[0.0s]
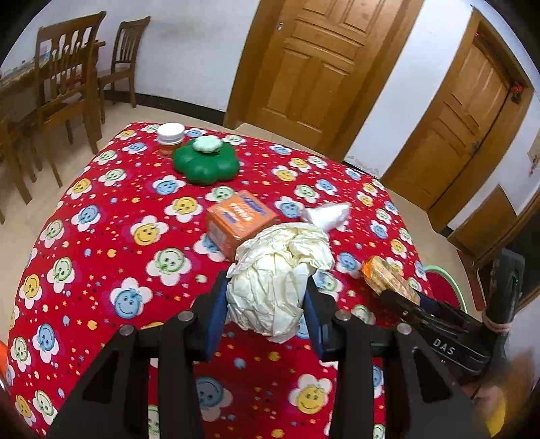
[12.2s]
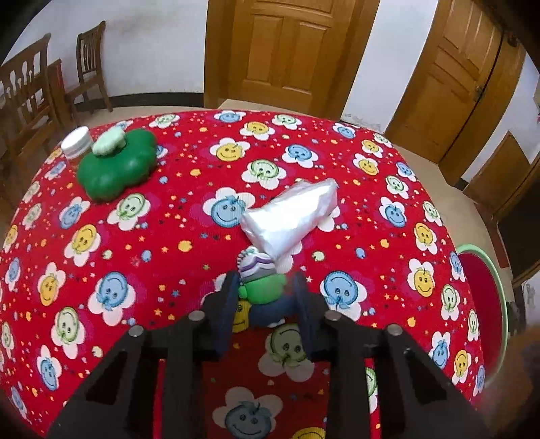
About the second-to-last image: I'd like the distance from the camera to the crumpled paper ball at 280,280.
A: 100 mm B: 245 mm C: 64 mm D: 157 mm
A: 100 mm
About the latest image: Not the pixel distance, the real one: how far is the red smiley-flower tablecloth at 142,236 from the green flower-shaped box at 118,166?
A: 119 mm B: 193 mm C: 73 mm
C: 73 mm
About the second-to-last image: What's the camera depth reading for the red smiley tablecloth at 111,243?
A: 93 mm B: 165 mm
B: 165 mm
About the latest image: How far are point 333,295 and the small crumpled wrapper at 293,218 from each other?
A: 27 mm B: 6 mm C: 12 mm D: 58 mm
D: 58 mm
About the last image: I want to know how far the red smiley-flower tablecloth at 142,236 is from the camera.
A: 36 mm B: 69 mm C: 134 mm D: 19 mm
C: 134 mm
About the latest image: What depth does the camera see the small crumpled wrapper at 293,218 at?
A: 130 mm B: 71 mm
A: 130 mm
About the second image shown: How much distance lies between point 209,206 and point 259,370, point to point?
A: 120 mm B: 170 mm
A: 120 mm
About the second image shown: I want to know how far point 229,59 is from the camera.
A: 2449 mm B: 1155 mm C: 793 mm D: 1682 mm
B: 1155 mm
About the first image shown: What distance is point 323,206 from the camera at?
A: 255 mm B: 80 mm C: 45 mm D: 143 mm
A: 255 mm
